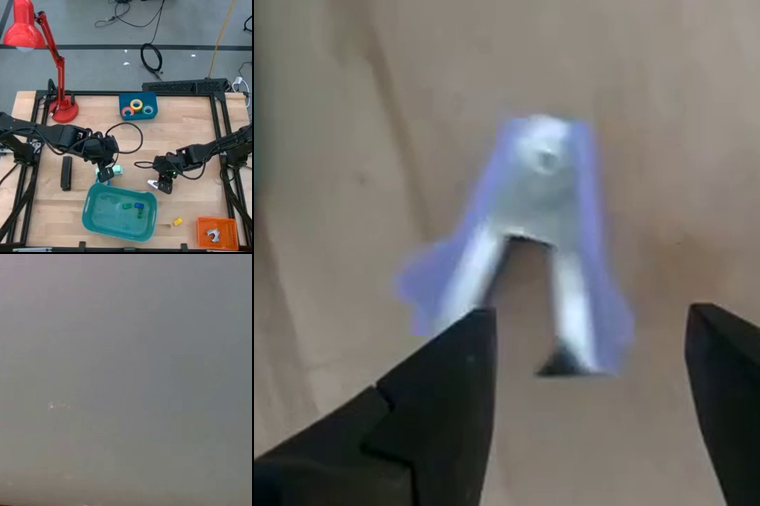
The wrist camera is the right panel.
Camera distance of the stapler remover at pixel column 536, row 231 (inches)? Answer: 5.2 inches
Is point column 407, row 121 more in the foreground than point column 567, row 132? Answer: no
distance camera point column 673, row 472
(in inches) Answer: 5.5 inches
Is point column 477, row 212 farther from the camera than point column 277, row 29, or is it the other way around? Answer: point column 277, row 29
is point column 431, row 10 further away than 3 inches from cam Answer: yes
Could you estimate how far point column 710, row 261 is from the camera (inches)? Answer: 5.3 inches
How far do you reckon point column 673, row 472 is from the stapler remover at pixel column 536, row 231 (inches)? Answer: 2.4 inches
